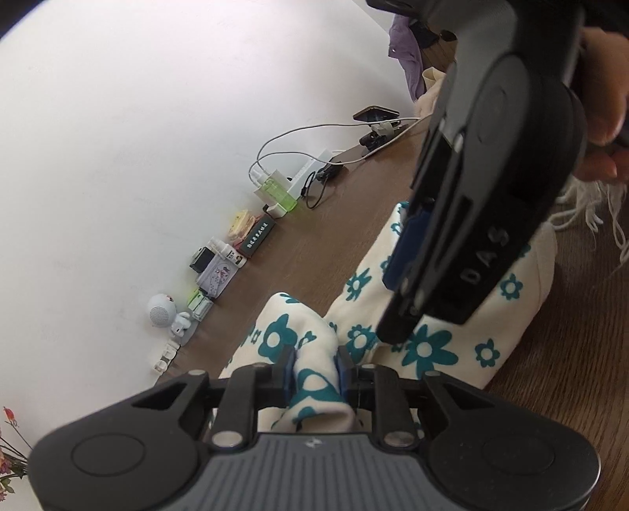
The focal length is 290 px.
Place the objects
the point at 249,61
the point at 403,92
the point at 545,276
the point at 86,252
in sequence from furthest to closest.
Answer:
the point at 403,92, the point at 249,61, the point at 86,252, the point at 545,276

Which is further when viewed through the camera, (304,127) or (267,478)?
(304,127)

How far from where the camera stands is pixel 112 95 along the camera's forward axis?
52.0cm

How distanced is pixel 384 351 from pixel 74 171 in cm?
81.4

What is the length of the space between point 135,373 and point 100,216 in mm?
419

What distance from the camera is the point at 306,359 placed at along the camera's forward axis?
12.8 cm

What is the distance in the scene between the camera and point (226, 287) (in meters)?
0.652

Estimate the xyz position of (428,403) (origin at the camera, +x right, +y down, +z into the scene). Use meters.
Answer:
(0.035, 0.037, 0.081)

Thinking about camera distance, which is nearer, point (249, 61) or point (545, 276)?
point (545, 276)

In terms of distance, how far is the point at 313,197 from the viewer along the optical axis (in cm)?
57.2

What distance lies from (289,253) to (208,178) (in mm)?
394

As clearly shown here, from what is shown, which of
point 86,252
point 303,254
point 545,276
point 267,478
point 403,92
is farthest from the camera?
point 403,92

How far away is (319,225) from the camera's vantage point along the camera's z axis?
440 mm

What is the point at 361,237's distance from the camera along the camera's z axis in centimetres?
31.6

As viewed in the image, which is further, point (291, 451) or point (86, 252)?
point (86, 252)

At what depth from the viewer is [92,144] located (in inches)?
20.76

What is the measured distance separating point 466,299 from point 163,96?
85.2 cm

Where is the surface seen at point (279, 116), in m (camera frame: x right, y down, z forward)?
(-0.101, -0.486, 0.742)

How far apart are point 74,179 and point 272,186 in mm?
532

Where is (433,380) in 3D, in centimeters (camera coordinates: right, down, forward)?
(4.0, 3.2, 8.8)

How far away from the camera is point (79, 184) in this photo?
53.1cm

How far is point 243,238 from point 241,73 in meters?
0.509

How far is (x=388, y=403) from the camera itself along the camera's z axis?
0.076 meters
